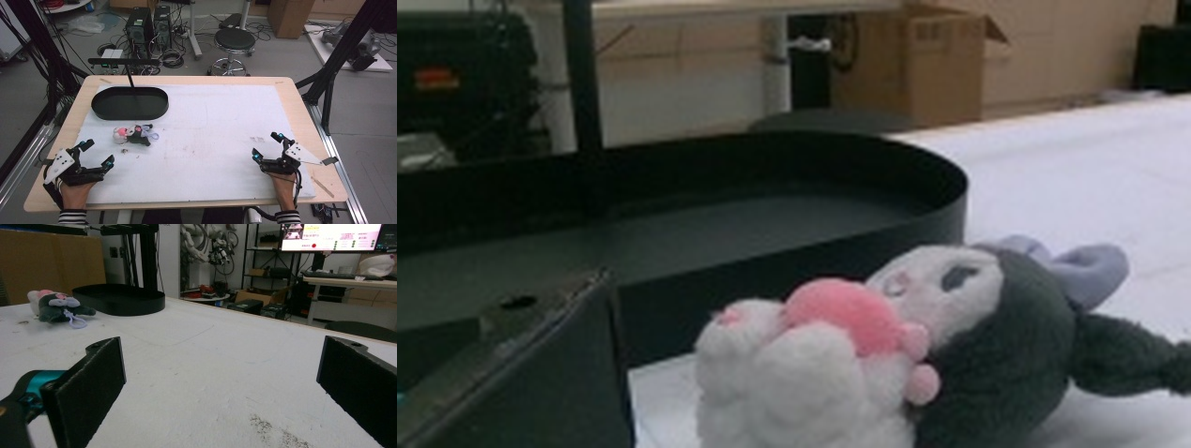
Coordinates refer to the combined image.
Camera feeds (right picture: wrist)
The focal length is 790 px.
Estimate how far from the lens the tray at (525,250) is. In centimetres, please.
Roughly 35.7 centimetres from the viewpoint.
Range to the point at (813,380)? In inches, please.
Roughly 6.6 inches.
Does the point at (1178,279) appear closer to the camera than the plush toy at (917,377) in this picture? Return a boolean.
False
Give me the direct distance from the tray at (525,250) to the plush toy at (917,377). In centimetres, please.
Around 22.8 centimetres, point to point.
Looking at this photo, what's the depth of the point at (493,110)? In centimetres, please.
241.5 centimetres or so.
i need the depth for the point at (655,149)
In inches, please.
The point at (655,149) sits about 16.1 inches away.
